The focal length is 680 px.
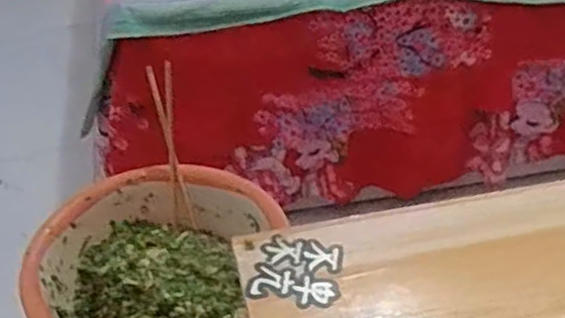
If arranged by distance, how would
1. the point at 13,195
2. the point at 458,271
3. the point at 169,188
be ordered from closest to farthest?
the point at 458,271 < the point at 169,188 < the point at 13,195

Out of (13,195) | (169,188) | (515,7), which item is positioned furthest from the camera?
(13,195)

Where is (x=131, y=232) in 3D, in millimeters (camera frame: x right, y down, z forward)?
(-188, 92, 853)

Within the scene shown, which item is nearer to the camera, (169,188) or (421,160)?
(169,188)

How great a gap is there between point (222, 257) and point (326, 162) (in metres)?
0.490

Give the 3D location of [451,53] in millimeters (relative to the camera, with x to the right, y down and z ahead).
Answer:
(297, -187, 1200)

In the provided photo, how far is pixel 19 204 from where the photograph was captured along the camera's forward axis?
1644mm

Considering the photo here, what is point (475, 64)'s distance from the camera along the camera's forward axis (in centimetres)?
122.4

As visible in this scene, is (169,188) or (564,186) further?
(169,188)

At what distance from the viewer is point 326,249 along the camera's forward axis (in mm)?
601

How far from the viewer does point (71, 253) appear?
82.0 cm

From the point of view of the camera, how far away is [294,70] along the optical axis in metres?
1.165

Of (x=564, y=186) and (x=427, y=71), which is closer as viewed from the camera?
(x=564, y=186)

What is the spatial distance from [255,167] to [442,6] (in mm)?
433

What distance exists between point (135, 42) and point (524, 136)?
2.547 ft

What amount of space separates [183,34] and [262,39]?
128 millimetres

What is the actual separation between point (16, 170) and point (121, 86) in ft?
2.079

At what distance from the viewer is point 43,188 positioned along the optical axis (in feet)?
5.414

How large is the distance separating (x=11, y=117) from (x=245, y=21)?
909 mm

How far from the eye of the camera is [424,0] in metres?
1.135

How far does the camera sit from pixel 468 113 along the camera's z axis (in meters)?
1.291

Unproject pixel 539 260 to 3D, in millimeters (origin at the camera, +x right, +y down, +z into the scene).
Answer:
(222, 88, 586)

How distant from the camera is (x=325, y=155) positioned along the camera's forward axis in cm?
126.6
